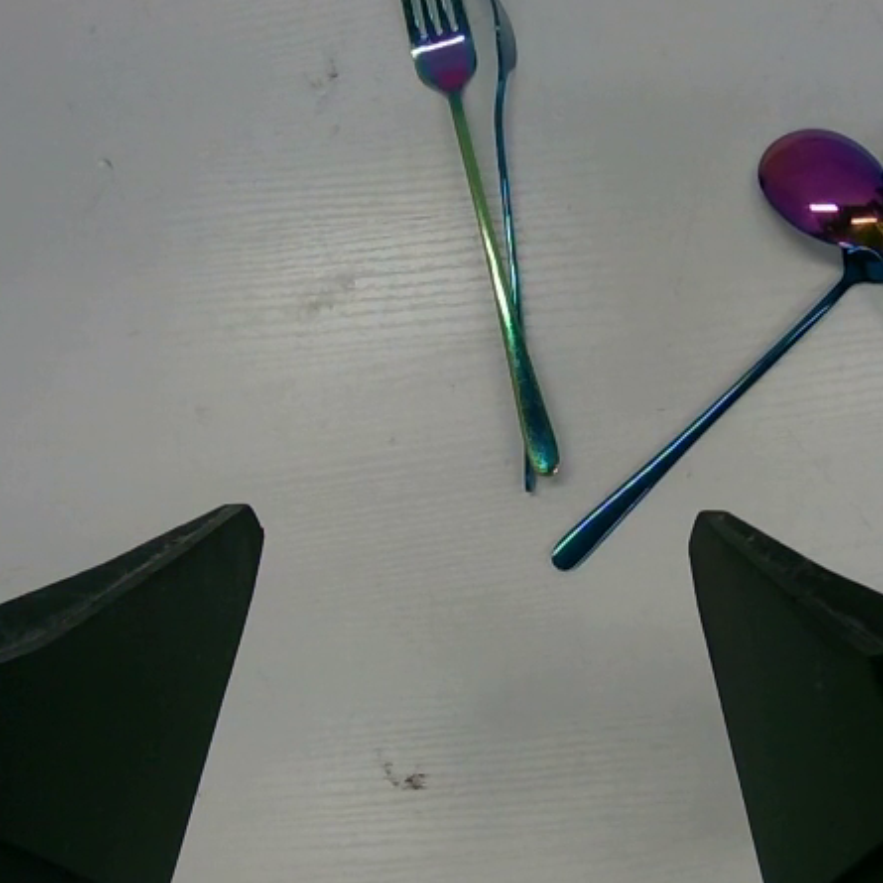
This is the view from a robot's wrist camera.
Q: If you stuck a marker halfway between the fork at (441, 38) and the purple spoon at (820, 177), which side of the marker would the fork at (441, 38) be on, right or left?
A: Left.
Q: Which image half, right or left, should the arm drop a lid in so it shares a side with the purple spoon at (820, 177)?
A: Right.
